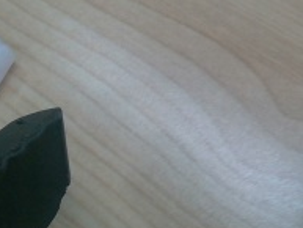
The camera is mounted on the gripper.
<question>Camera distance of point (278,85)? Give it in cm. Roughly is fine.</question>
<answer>The depth is 13 cm.</answer>
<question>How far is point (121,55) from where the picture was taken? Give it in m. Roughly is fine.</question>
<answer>Its depth is about 0.14 m.</answer>
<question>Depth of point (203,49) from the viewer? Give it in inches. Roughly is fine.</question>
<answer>The depth is 6 in.</answer>
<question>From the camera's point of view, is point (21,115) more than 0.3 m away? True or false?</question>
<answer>False</answer>
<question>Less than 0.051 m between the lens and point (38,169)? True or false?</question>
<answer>False</answer>
